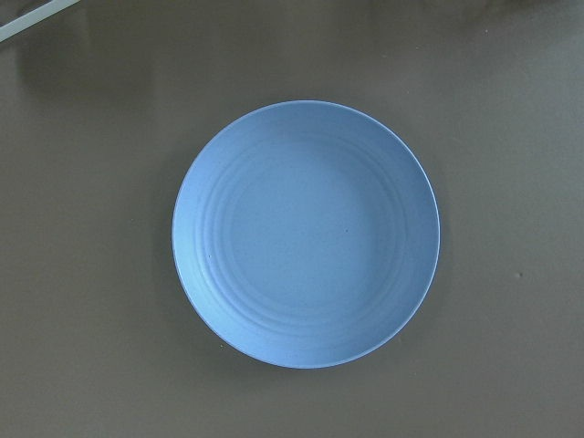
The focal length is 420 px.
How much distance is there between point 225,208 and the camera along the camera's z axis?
0.379 meters

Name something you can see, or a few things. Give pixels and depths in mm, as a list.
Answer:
- plate [306, 233]: 381 mm

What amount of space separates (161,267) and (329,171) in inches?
6.84

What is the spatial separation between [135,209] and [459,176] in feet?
0.970

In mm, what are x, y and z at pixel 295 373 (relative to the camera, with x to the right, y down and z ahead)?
(2, 135, 377)

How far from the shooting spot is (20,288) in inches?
14.69

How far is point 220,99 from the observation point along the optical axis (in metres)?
0.389

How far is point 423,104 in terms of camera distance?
39.3cm

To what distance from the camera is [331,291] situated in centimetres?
37.9

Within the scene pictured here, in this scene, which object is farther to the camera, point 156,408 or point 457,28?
point 457,28

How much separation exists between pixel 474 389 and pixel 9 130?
1.565 ft

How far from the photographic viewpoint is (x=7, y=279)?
0.373m

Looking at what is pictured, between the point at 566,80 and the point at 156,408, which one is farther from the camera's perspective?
the point at 566,80

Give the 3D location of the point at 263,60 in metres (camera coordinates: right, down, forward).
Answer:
(-0.027, -0.148, 0.391)

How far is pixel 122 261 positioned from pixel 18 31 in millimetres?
232

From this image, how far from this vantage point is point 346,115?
1.211 feet

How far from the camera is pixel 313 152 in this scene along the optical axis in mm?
385
